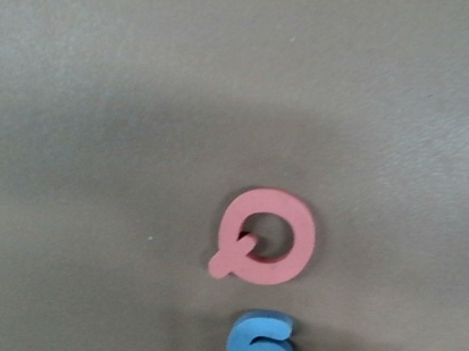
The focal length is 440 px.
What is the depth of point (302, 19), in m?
0.142
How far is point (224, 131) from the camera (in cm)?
14.8
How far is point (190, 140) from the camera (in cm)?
14.9
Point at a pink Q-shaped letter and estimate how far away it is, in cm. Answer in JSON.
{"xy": [235, 259], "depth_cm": 14.8}
